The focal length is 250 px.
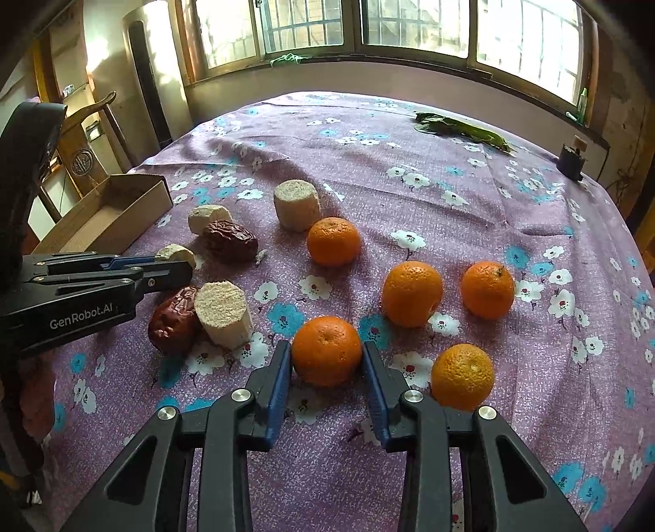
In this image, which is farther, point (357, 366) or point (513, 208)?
point (513, 208)

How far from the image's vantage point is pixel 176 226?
8.62 inches

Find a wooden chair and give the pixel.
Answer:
(94,110)

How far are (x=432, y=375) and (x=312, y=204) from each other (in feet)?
0.458

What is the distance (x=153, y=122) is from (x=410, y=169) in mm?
1985

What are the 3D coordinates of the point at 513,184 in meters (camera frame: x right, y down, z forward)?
(0.246, -0.128, 0.239)

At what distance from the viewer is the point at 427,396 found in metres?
0.074

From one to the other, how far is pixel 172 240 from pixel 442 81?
1230 mm

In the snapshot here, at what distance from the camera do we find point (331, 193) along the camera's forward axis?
0.663 feet

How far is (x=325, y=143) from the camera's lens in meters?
0.303

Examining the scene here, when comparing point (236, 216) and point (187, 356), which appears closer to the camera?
point (187, 356)

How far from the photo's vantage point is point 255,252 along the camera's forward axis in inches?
6.93

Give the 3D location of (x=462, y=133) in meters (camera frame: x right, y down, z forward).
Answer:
(0.245, -0.264, 0.338)

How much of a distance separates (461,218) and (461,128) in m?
0.278

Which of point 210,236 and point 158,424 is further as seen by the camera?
point 210,236

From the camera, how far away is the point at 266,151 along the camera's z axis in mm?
261

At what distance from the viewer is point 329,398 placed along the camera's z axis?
0.381ft

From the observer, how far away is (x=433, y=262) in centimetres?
16.0
